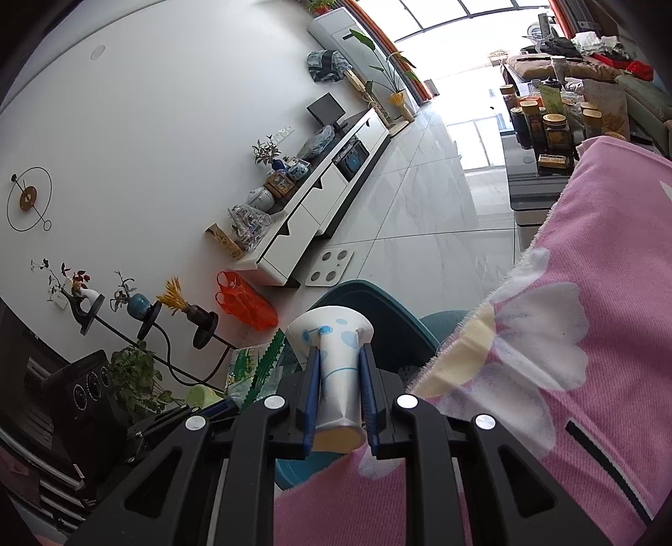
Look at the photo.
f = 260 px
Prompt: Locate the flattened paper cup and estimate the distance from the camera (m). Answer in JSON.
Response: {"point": [336, 361], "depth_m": 0.11}

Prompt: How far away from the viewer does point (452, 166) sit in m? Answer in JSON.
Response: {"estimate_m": 1.40}

